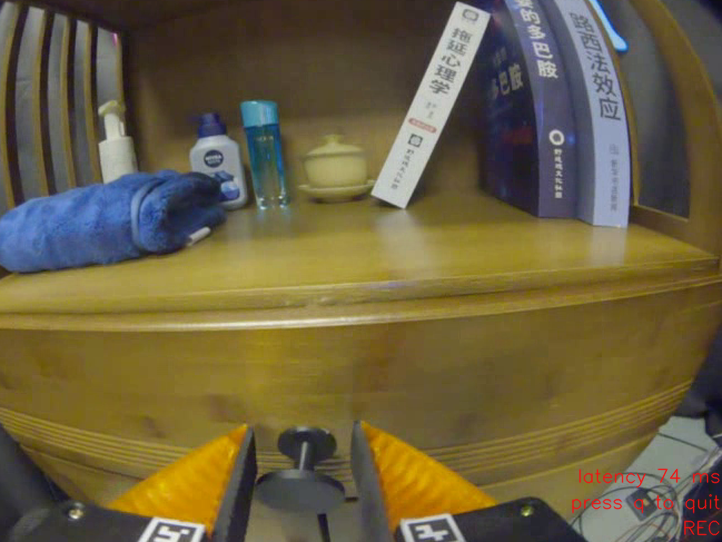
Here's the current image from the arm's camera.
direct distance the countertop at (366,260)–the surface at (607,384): 148 millimetres
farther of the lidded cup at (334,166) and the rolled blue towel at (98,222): The lidded cup
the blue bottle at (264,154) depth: 373 millimetres
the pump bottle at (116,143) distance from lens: 336 millimetres
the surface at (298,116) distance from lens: 435 millimetres
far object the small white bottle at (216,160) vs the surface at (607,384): The small white bottle at (216,160)
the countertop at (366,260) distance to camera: 170 millimetres
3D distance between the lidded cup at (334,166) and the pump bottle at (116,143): 264 millimetres
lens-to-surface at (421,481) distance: 92 millimetres
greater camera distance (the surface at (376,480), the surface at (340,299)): The surface at (340,299)
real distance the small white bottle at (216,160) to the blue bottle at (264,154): 62 millimetres
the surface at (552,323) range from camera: 134 millimetres
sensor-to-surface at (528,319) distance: 133 millimetres
